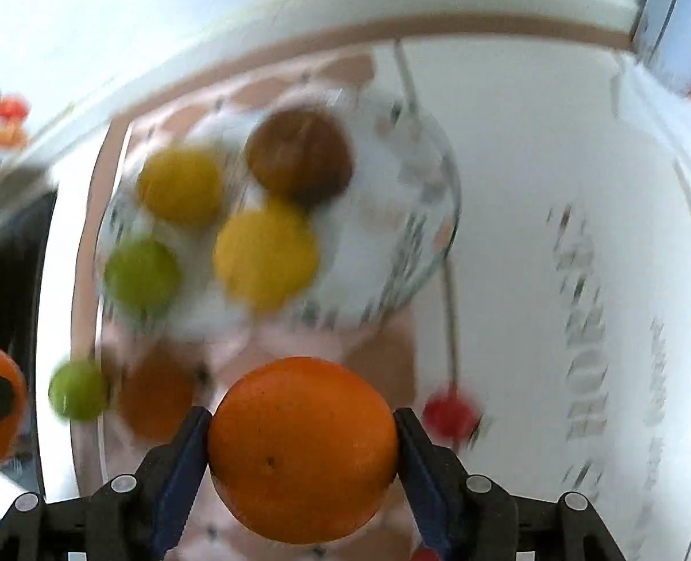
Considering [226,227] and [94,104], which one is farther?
[94,104]

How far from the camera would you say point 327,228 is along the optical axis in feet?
0.733

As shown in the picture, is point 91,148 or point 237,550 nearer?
point 237,550

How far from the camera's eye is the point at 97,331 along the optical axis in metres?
0.263

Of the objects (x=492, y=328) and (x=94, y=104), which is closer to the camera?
(x=492, y=328)

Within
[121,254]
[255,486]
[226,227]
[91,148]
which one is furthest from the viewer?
[91,148]

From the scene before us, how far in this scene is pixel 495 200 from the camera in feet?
0.692

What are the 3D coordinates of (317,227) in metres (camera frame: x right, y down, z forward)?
(-0.018, -0.034, 0.225)

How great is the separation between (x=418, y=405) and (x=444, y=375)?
23mm

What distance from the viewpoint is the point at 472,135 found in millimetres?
225

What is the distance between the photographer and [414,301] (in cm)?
20.8

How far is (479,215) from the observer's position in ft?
0.693

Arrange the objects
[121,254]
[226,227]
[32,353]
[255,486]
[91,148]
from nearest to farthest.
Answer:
[255,486] < [226,227] < [121,254] < [32,353] < [91,148]

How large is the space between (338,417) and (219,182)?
7.03 inches

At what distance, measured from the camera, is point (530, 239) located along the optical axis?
200 mm

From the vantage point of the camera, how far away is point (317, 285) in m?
0.214

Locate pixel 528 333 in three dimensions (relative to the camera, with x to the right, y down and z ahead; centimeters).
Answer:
(10.9, 2.8, 18.8)

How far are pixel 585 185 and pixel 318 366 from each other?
0.221 m

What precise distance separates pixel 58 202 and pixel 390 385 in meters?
0.437

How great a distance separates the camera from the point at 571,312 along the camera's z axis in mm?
185

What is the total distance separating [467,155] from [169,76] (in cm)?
30.3

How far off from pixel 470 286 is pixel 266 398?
14.9 cm

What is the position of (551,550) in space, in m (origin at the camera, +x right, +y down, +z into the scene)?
(0.051, 0.059, 0.054)
